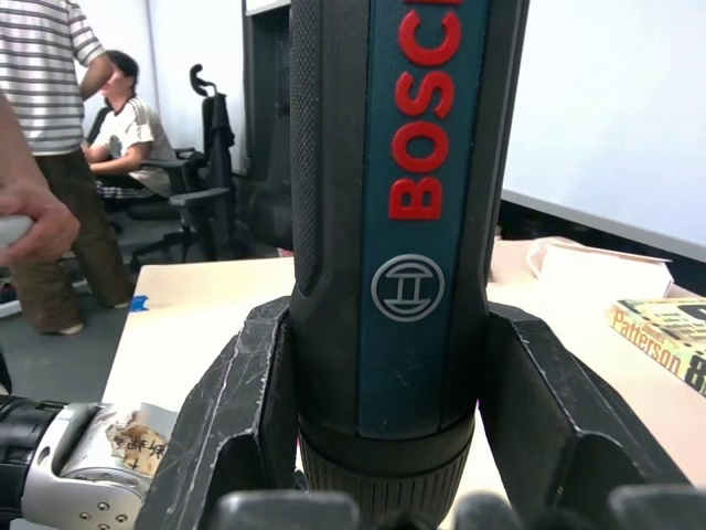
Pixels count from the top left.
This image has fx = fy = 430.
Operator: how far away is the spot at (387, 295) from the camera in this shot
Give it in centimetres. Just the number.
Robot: 6.9
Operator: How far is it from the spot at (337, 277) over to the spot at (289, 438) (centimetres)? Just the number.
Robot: 2.8
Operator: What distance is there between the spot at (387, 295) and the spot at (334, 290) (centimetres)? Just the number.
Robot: 0.8
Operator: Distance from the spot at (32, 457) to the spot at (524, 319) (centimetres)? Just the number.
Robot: 23.7
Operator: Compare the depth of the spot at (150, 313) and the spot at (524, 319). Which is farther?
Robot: spot at (150, 313)
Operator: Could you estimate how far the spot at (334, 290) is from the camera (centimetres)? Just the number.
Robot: 7.0
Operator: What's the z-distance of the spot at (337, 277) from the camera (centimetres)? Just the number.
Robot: 6.9
